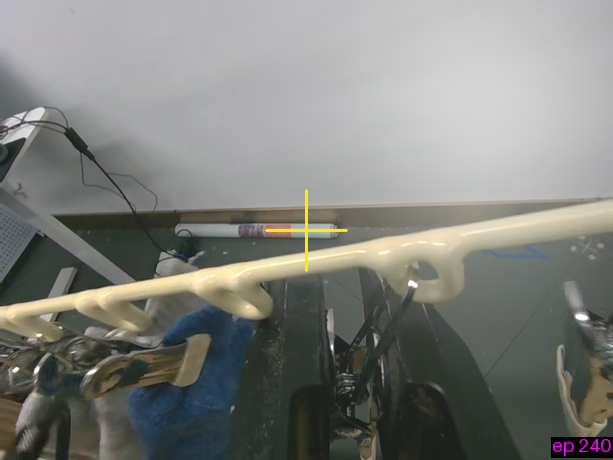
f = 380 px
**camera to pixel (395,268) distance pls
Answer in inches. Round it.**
Approx. 3 inches

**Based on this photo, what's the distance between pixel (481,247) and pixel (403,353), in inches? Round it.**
Approx. 1 inch

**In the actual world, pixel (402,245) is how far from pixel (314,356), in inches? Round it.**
Approx. 1 inch

